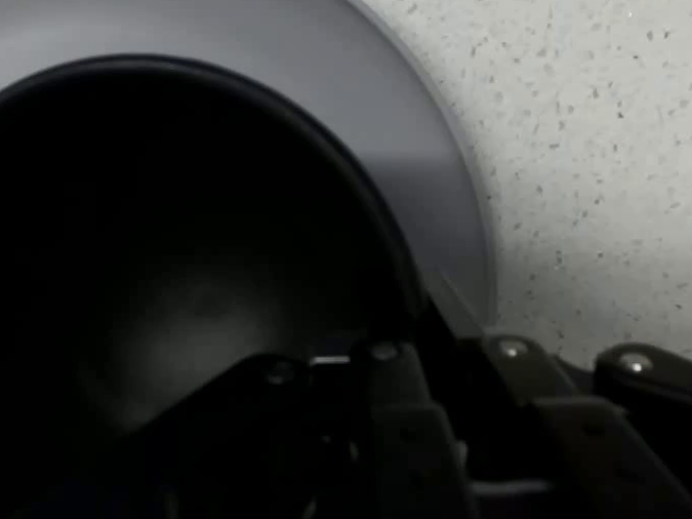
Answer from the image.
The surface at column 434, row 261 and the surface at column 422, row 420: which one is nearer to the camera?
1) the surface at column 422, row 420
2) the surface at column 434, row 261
1
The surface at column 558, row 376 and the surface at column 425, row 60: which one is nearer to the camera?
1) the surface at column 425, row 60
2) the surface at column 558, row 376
2
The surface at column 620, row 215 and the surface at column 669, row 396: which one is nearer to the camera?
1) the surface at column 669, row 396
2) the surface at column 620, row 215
1
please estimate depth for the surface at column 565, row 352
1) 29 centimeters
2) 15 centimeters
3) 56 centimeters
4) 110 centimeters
1
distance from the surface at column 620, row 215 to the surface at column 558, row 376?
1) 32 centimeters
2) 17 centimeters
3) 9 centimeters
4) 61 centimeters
2
